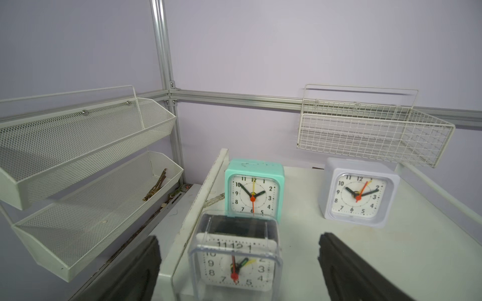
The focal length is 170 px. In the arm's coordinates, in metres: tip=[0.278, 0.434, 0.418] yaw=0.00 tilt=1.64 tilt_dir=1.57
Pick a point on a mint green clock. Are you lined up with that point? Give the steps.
Mint green clock: at (255, 179)
Spot straight below the gripper: below the picture
Gap right in the picture ~ 0.016 m
Gap up in the picture ~ 0.079 m
Picture right, in the arm's axes = (cos(yaw), sin(yaw)) = (cos(0.00), sin(0.00)) = (1.000, 0.000)
Picture up, in the arm's axes = (-sin(yaw), cos(yaw)) = (0.000, 1.000)
Move = gap right * picture right + gap up * picture up = 0.016 * (1.000, 0.000) + 0.079 * (0.000, 1.000) = (0.016, 0.079) m
Target = tip + move = (0.278, 0.434) + (0.016, 0.079) = (0.294, 0.513) m
Distance to move = sqrt(0.016**2 + 0.079**2) = 0.081 m
Lined up (within 0.02 m)? 0.081 >= 0.02, so no
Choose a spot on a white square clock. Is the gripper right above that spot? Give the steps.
White square clock: at (359, 188)
Spot straight below the gripper: below the picture
Gap right in the picture ~ 0.128 m
Gap up in the picture ~ 0.083 m
Picture right, in the arm's axes = (cos(yaw), sin(yaw)) = (cos(0.00), sin(0.00)) = (1.000, 0.000)
Picture up, in the arm's axes = (-sin(yaw), cos(yaw)) = (0.000, 1.000)
Move = gap right * picture right + gap up * picture up = 0.128 * (1.000, 0.000) + 0.083 * (0.000, 1.000) = (0.128, 0.083) m
Target = tip + move = (0.278, 0.434) + (0.128, 0.083) = (0.406, 0.517) m
Distance to move = sqrt(0.128**2 + 0.083**2) = 0.153 m
Lined up (within 0.02 m)? 0.153 >= 0.02, so no
